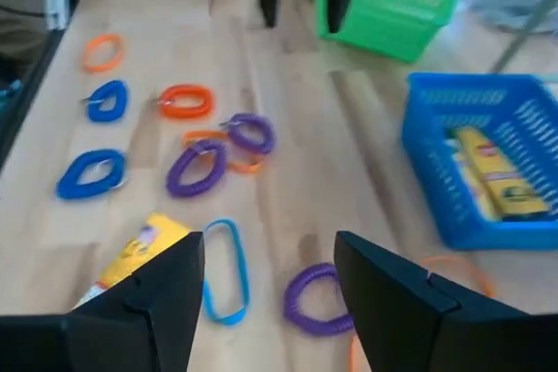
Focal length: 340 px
If a tool sits on the left side of the purple coil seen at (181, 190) in the camera's view and pushes it sideways, will the purple coil move away from the gripper?
no

If only the gripper can be moved, which way, right or left, should it go in the camera image to line up with the purple coil?
left

